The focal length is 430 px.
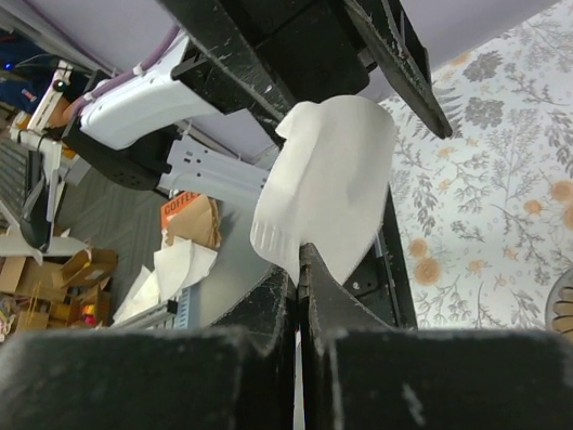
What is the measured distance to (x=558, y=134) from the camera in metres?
0.547

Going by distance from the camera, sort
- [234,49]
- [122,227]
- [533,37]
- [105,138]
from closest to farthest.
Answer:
[234,49]
[105,138]
[533,37]
[122,227]

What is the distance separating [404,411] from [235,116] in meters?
0.886

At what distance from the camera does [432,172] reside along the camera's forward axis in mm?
656

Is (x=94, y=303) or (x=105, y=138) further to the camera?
(x=94, y=303)

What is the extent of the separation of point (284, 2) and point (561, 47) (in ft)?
1.930

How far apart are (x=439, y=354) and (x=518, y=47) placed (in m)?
0.754

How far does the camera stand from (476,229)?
57.4cm

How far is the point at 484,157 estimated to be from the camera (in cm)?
60.6

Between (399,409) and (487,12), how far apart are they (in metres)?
0.839

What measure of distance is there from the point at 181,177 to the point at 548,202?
465mm

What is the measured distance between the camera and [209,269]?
927 mm

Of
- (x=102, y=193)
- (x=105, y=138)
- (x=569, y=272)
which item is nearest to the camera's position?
(x=569, y=272)

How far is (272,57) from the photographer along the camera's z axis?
204mm

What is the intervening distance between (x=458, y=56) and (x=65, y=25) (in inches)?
26.08

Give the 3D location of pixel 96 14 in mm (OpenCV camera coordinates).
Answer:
(-306, -324, 682)

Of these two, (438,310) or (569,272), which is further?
(438,310)

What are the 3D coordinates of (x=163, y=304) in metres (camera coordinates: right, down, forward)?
(-0.273, 0.198, 0.955)

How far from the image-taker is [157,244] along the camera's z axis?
2.748 metres

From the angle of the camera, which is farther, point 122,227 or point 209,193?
point 122,227

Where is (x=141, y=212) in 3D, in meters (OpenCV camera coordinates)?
(-1.042, -0.017, 3.093)

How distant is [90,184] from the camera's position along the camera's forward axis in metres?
4.063

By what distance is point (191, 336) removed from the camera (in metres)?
0.034
